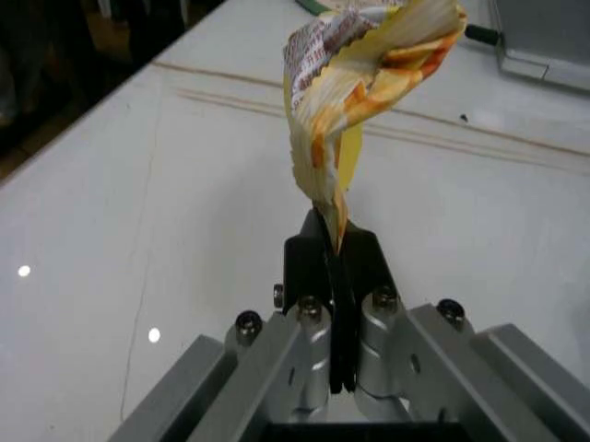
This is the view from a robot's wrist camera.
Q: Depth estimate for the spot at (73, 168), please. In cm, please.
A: 18.4 cm.
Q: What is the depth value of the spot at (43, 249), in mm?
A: It's roughly 150 mm from the lens.
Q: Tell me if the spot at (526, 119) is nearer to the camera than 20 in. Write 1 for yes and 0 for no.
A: 1
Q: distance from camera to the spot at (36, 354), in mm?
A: I'd say 122 mm.
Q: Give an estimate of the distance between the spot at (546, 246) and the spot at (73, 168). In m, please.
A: Roughly 0.277 m.
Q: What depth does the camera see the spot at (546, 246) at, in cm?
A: The depth is 15.9 cm.
